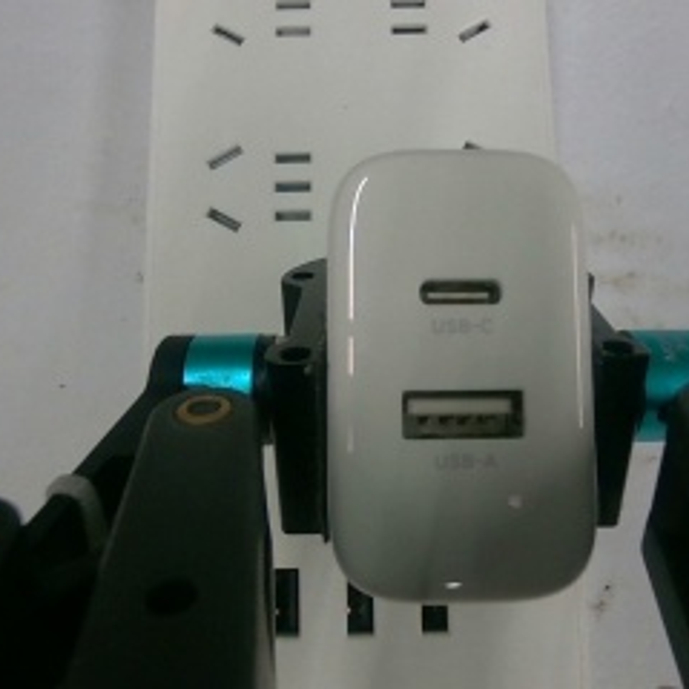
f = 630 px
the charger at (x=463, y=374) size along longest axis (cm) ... 6.0
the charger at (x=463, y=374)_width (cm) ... 3.4
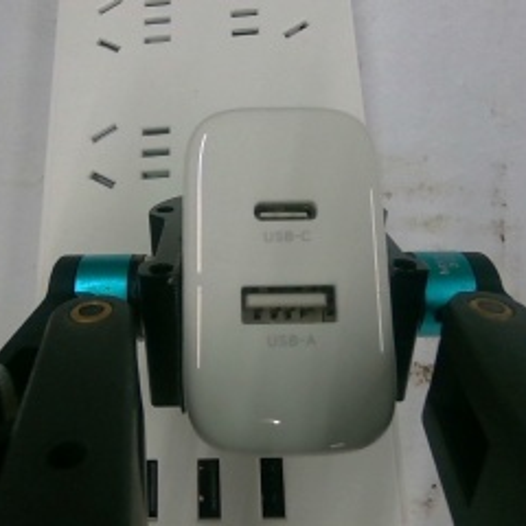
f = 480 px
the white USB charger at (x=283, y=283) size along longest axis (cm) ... 5.9
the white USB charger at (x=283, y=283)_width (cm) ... 3.4
